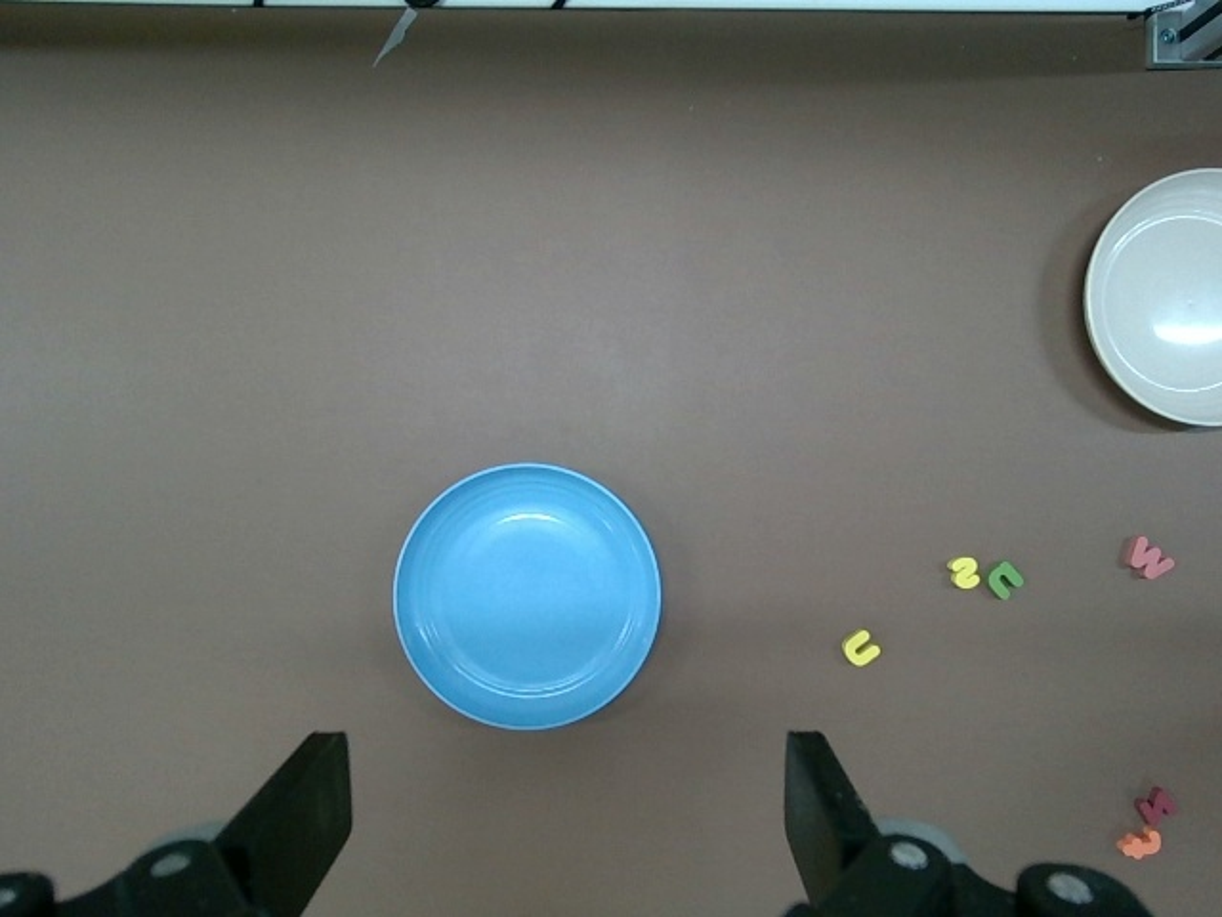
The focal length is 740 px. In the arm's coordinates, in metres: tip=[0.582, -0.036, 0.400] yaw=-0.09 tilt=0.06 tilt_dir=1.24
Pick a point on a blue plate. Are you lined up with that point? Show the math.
Blue plate: at (526, 595)
Going straight down, the gripper lands at: (597, 535)
Error right in the picture ≈ -0.055 m
Error up in the picture ≈ -0.044 m
Picture right, in the arm's axes = (cos(yaw), sin(yaw)) = (cos(-0.09), sin(-0.09)) = (0.996, -0.090)
Picture up, in the arm's axes = (-sin(yaw), cos(yaw)) = (0.090, 0.996)
Move = error right * picture right + error up * picture up = -0.055 * (0.996, -0.090) + (-0.044) * (0.090, 0.996) = (-0.059, -0.039) m
Goal = tip + move = (0.582, -0.036) + (-0.059, -0.039) = (0.523, -0.075) m
Distance to move = sqrt((-0.059)^2 + (-0.039)^2) = 0.071 m
Lined up (within 0.02 m)? 0.071 >= 0.02, so no
